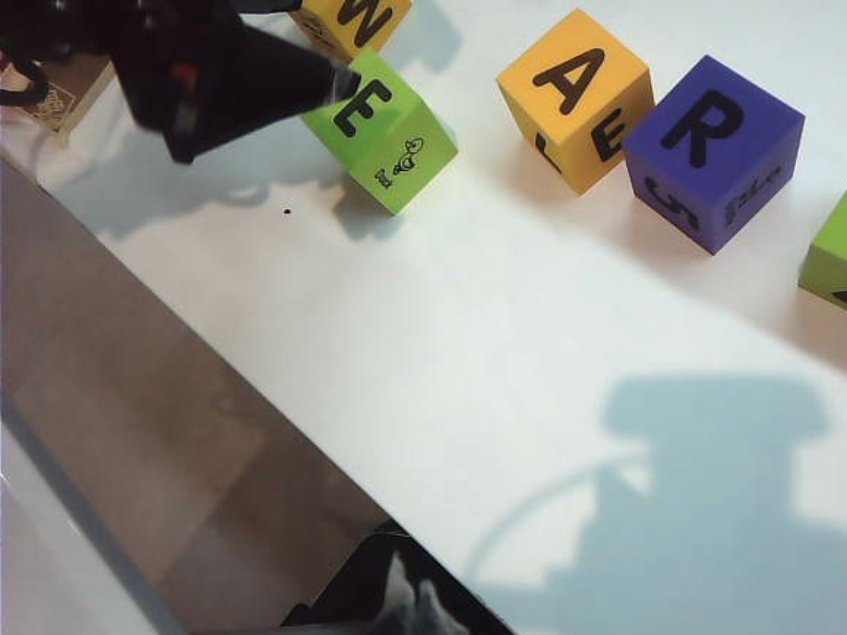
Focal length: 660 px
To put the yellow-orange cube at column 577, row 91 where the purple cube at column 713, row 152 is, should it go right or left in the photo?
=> right
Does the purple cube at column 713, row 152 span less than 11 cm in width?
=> yes
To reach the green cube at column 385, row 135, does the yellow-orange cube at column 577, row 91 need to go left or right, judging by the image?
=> left
